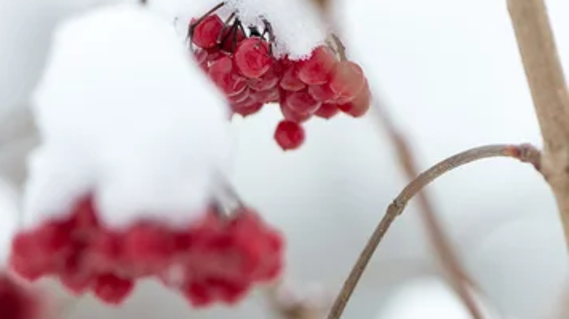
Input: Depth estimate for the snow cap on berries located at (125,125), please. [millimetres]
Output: 490 mm.
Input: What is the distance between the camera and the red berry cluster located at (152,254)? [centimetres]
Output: 48.2 cm or so.
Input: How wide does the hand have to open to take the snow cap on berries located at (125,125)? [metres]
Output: About 0.055 m.
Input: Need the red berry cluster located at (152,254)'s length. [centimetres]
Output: About 7.1 cm.
